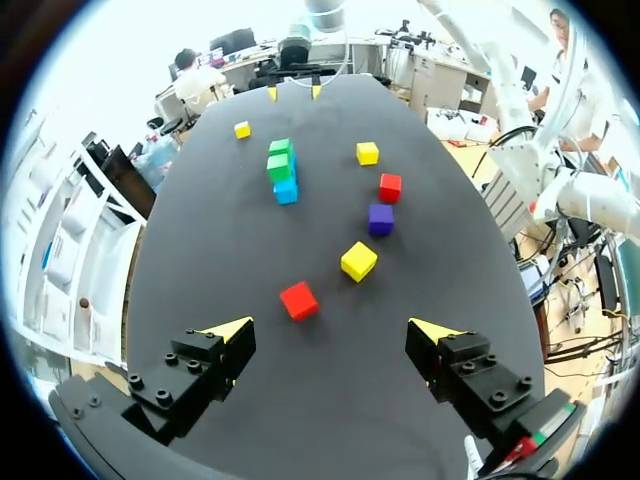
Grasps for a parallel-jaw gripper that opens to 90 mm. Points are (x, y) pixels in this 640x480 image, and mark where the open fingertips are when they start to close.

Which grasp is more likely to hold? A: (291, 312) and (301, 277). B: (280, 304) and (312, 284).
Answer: B

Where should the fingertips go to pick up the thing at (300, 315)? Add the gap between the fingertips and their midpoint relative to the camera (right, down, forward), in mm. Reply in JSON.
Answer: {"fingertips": [[282, 314], [321, 292]], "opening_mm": 52, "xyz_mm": [-32, 69, 237]}

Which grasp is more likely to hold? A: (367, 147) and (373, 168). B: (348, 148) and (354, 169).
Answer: A

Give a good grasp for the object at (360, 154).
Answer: [[352, 159], [380, 156]]

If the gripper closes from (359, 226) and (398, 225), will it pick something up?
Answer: Yes

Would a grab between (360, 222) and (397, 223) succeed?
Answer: Yes

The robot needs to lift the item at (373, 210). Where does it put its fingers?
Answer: [[360, 222], [397, 224]]

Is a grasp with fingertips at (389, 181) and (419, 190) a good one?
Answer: No

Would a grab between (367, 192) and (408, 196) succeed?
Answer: Yes

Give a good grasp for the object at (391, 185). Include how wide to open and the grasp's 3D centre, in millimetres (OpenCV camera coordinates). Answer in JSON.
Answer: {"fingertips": [[372, 188], [404, 195]], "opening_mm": 52, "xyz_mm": [92, -82, 313]}

